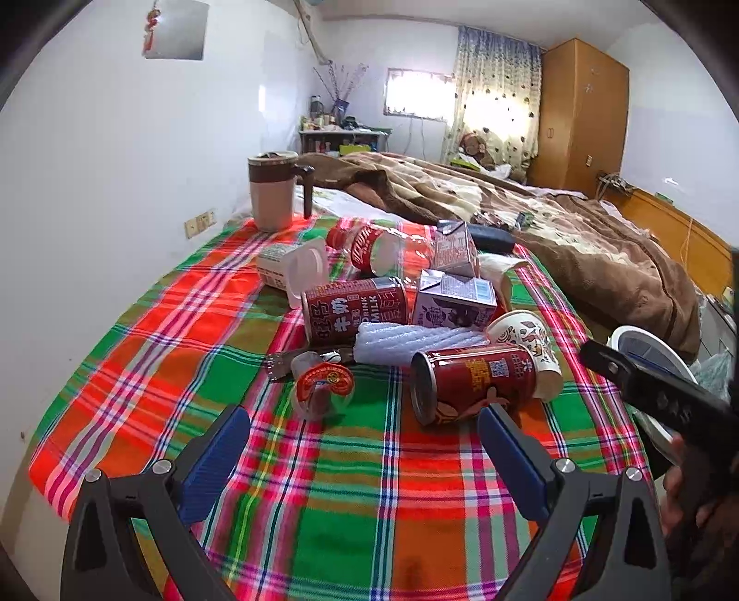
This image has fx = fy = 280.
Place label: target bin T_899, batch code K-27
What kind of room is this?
It looks like a bedroom, with a bed and a wooden wardrobe.

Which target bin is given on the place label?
T_899

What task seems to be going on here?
A gripper seems to be about to pick up or sort empty drink containers and other packaging.

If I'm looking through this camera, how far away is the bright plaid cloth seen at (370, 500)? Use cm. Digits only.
14.1

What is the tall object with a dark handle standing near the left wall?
It is a travel mug with a dark lid.

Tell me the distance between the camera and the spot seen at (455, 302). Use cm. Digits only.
23.0

